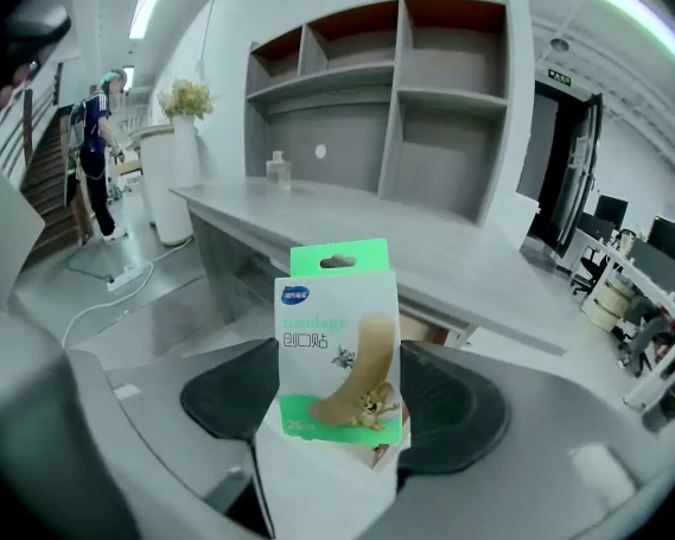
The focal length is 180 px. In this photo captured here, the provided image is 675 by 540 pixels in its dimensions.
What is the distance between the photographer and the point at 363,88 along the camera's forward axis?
14.94 inches

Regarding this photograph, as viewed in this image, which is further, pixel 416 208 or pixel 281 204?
pixel 416 208

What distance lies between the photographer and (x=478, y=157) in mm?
331

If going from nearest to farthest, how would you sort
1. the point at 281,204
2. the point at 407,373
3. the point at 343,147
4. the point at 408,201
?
the point at 407,373 → the point at 281,204 → the point at 408,201 → the point at 343,147

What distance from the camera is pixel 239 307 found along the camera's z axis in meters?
0.893

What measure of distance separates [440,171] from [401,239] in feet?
1.175

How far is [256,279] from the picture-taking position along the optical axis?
799mm

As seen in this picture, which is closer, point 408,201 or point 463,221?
point 463,221

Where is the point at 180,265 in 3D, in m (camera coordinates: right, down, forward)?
(-0.850, -0.009, 0.791)

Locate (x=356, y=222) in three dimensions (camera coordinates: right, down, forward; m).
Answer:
(0.027, -0.068, 0.250)

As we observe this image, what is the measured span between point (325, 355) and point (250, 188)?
1.660 ft

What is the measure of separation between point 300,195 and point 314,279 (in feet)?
1.159

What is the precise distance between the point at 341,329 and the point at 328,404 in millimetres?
42

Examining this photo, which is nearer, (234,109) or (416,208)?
(416,208)

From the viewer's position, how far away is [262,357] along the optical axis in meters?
0.078

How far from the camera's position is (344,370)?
0.280 feet

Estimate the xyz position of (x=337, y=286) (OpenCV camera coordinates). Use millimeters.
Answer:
(0, 9, 91)

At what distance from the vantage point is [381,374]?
8.3 centimetres

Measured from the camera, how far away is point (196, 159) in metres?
0.436

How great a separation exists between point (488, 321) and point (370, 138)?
0.567 meters

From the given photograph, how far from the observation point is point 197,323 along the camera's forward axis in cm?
78.5

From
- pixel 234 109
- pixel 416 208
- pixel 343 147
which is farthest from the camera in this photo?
pixel 234 109

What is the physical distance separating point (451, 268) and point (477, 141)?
427 mm
